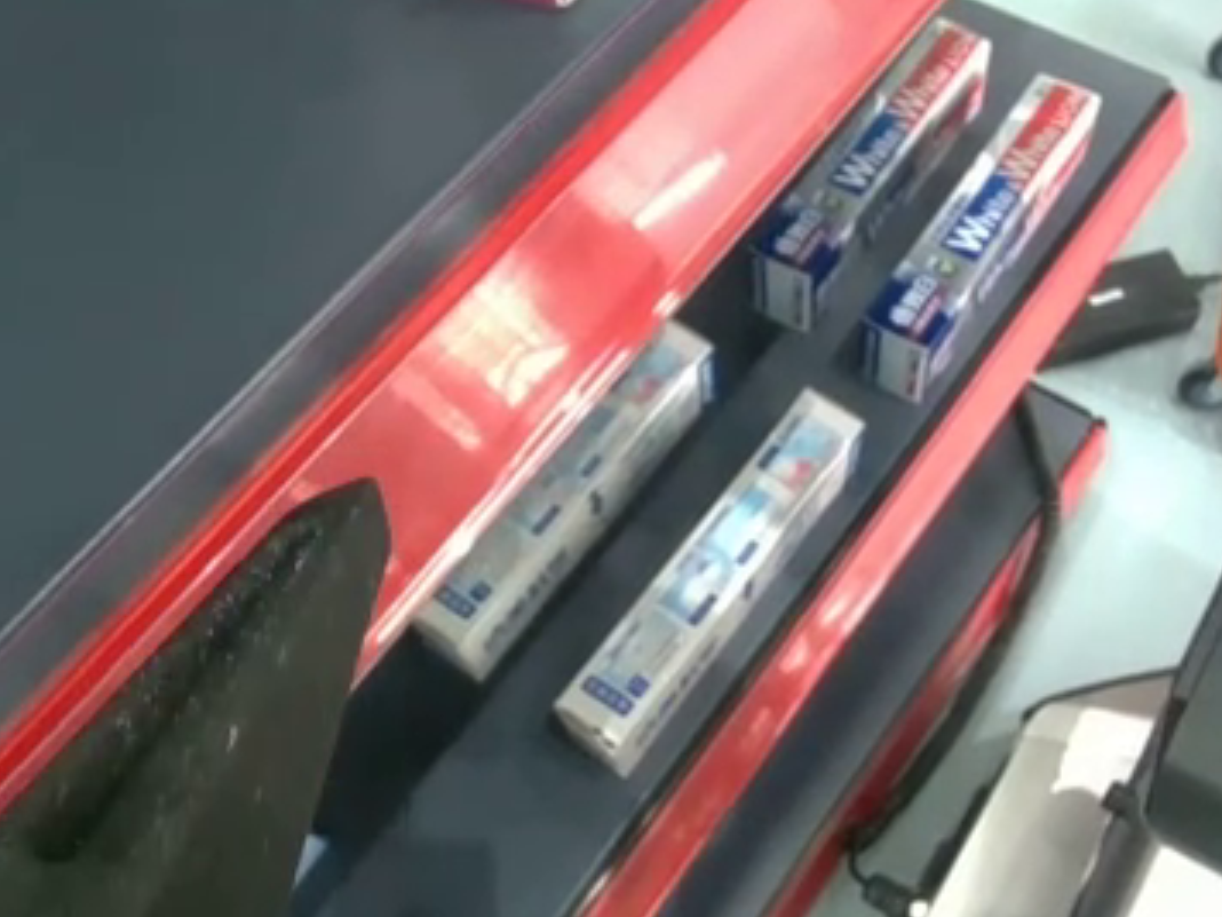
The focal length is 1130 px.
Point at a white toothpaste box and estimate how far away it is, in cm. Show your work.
Position in the image: (633, 681)
Opposite edges: (678, 550), (749, 604)
Span in pixels = sqrt((749 - 678)^2 + (604 - 550)^2) = 89 px
Physical span: about 4.8 cm
Depth = focal length * physical span / span in pixels = 1130 * 4.8 / 89 = 60.9 cm
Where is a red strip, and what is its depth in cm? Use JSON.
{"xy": [647, 880], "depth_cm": 60.3}
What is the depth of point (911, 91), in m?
0.73
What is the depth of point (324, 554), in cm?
11.1
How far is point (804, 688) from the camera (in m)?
0.66
